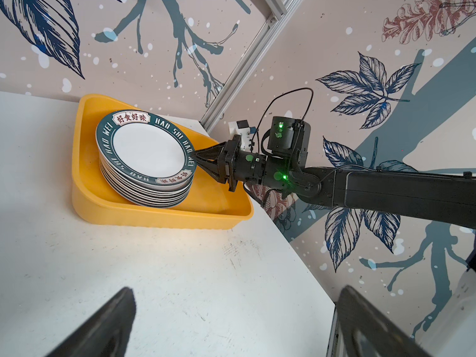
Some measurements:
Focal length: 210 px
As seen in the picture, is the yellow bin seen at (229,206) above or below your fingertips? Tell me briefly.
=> In the picture, the yellow bin seen at (229,206) is above the fingertips.
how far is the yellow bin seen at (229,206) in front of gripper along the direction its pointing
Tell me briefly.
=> 38.7 centimetres.
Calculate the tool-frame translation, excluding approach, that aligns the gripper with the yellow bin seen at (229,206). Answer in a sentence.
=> It's 1.0 centimetres left and 22.0 centimetres down.
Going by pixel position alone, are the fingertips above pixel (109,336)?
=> Yes.
